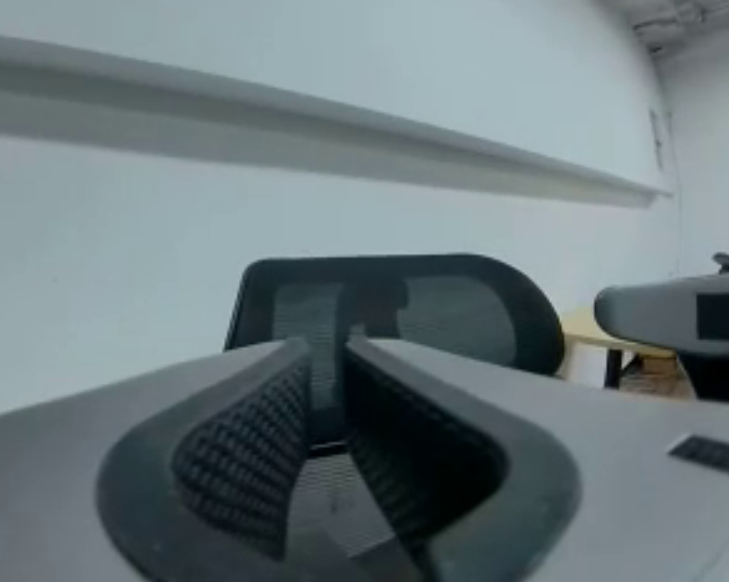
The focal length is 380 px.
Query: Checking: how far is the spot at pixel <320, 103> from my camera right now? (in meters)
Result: 0.833
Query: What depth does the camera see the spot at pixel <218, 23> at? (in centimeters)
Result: 62.4
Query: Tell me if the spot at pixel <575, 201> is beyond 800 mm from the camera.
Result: Yep.
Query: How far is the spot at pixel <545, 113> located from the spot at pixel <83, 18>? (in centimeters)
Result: 168.5
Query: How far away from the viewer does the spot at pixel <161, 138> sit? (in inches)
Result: 27.5
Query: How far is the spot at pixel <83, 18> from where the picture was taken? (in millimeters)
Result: 462
